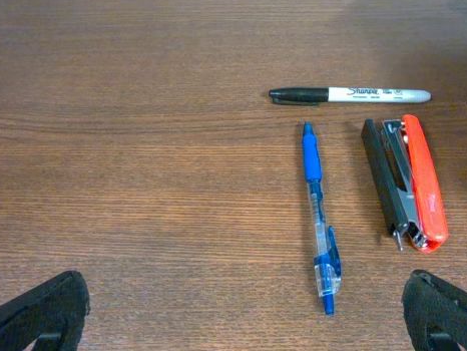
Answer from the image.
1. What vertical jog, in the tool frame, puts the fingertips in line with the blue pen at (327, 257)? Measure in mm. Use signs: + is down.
64
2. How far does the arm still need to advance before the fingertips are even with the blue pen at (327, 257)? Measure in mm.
86
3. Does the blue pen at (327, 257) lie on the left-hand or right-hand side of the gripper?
right
